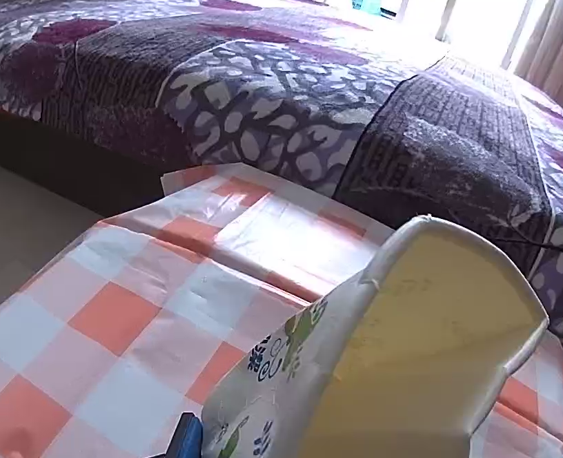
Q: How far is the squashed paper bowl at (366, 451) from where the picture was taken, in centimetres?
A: 5.9
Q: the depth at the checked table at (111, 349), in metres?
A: 0.285
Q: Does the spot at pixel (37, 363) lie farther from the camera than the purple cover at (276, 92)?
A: No
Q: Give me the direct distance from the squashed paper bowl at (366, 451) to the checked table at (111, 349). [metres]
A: 0.269
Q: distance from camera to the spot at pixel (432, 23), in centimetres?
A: 219.3
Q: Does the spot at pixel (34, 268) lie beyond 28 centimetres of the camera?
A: Yes
